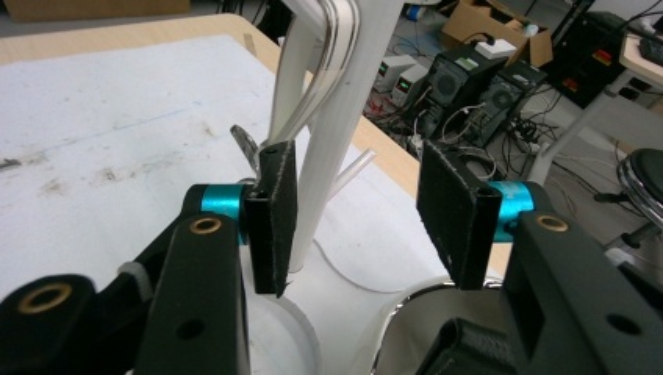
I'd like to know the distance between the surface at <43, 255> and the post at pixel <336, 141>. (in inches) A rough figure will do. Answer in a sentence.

It's about 9 inches.

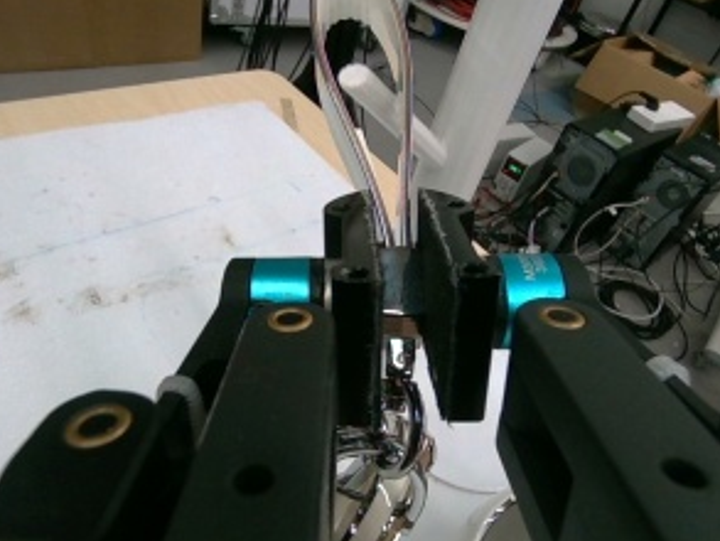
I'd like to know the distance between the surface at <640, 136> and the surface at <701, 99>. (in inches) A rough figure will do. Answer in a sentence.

It's about 33 inches.

